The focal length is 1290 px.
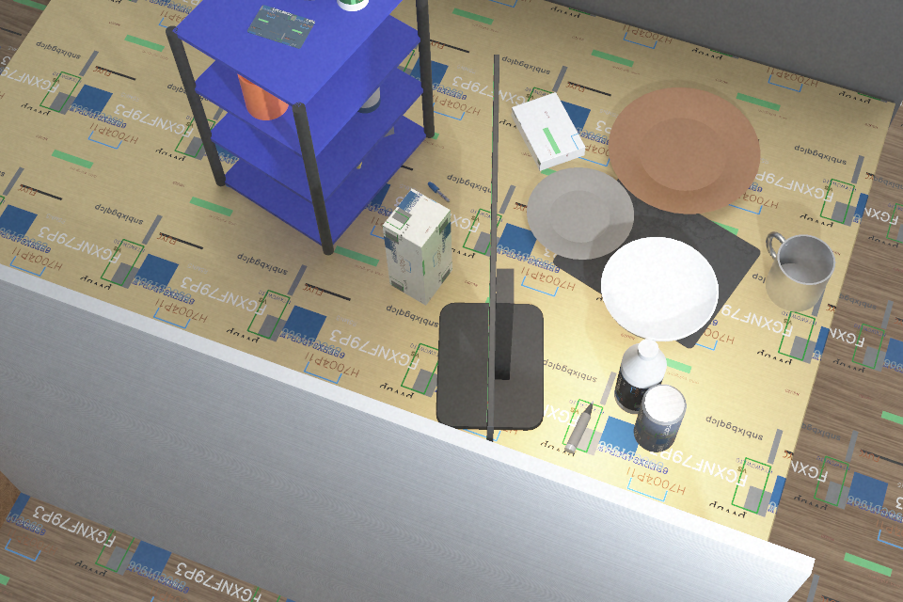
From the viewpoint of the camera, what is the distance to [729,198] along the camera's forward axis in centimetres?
219.5

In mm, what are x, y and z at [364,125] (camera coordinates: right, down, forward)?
(-143, -288, 2126)

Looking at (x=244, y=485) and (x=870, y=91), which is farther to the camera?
(x=870, y=91)

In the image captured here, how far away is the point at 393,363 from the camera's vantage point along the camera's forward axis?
208.7 centimetres

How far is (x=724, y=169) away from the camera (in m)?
2.236

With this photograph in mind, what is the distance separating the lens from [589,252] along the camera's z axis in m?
2.157

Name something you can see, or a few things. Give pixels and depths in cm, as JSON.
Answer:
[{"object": "monitor", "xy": [471, 344], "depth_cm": 208.9}, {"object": "plate", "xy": [684, 150], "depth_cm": 225.6}]

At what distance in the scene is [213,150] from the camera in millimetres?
2152

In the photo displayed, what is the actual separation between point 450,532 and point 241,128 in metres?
0.746

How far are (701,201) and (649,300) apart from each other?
0.684ft

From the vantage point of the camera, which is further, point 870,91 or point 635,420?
point 870,91

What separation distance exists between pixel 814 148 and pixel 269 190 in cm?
95.1

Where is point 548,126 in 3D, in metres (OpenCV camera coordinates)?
(0.170, -0.304, 2.257)

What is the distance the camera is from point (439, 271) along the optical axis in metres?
2.103

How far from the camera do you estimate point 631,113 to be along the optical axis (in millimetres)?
2280

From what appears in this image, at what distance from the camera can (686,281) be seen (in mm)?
2126

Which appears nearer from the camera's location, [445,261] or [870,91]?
[445,261]

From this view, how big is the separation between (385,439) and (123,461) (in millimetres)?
837
